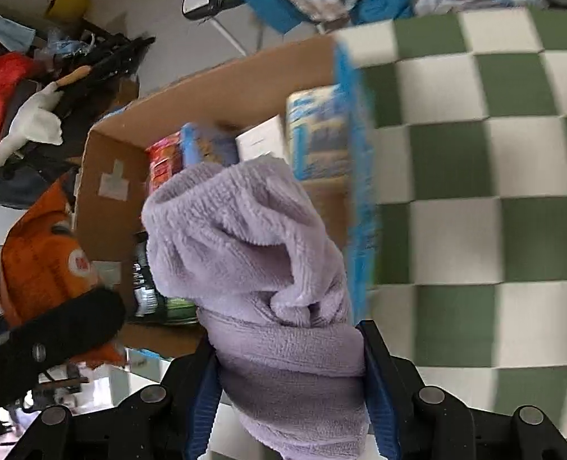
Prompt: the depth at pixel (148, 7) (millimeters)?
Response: 1850 millimeters

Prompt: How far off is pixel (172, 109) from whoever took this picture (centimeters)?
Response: 34.7 centimeters

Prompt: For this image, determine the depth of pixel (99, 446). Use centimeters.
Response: 6.4 centimeters

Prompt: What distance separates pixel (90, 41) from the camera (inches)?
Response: 64.6 inches

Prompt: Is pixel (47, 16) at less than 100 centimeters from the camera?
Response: No

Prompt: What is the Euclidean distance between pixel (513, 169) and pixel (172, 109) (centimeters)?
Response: 34.6 centimeters

